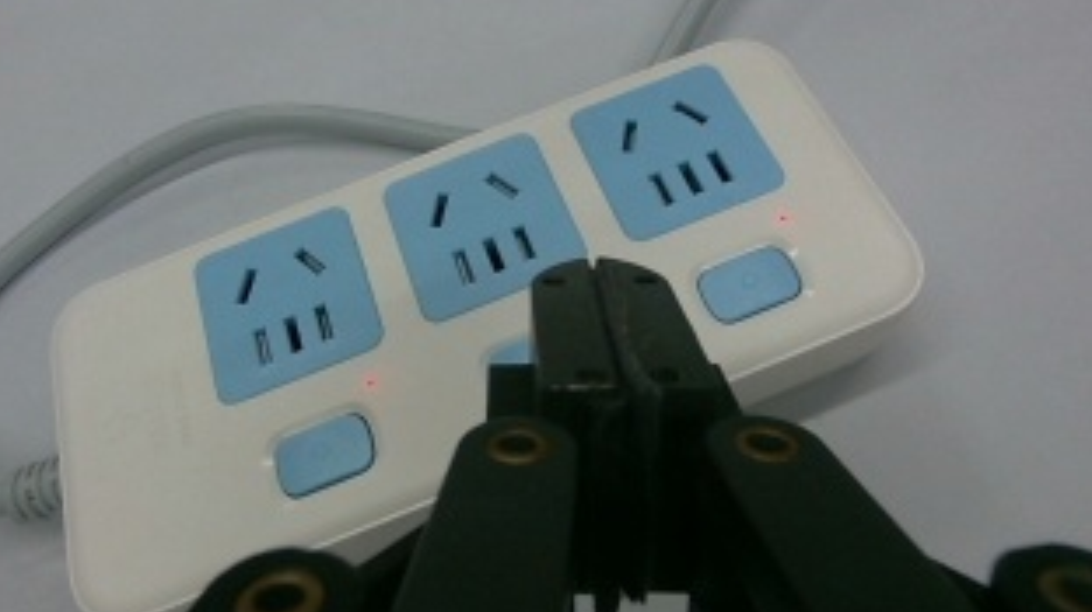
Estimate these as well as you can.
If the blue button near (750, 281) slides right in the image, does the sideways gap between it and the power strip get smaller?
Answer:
no
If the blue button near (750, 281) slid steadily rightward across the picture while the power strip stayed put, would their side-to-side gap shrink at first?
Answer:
no
